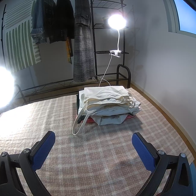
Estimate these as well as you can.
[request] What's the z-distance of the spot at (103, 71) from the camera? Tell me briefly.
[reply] About 160.4 cm from the camera.
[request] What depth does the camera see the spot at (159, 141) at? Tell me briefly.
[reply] It's roughly 29.2 cm from the lens.
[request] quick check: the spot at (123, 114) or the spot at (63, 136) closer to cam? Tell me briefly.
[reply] the spot at (63, 136)
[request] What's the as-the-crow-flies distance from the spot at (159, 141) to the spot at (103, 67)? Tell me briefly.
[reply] ~146.2 cm
